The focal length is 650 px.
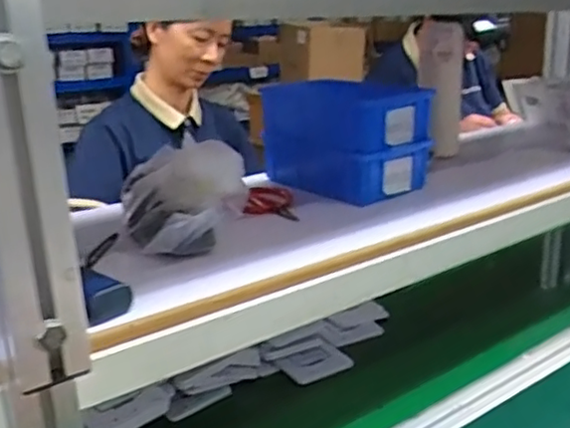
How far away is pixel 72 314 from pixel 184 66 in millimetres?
985

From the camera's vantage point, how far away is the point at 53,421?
418 mm

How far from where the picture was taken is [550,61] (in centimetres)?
131.4

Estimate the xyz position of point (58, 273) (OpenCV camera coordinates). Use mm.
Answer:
(-124, 32, 357)

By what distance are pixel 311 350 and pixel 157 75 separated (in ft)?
2.27

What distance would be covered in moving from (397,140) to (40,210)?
1.610 feet

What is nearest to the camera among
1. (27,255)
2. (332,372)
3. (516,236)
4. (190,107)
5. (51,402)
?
(27,255)

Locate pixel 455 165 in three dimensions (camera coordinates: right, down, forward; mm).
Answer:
(248, -70, 936)

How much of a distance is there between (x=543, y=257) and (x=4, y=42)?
132.4 centimetres

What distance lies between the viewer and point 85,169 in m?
1.27

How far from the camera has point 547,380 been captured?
75.3cm

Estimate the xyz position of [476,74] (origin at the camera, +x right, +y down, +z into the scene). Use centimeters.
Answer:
(53.4, -38.8, 178.2)

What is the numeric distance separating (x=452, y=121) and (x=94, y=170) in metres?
0.70

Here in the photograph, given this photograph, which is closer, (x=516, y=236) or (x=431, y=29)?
(x=516, y=236)

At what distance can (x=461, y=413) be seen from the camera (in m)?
0.75

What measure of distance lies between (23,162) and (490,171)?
68.6 centimetres

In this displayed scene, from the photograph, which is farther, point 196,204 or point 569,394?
point 569,394

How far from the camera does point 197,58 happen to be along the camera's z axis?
4.213ft

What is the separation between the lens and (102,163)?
1.27 m

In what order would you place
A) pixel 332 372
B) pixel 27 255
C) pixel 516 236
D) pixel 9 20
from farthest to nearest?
pixel 332 372
pixel 516 236
pixel 27 255
pixel 9 20

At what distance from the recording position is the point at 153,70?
1.31 m

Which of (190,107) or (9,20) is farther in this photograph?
(190,107)

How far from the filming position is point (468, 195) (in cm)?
78.3
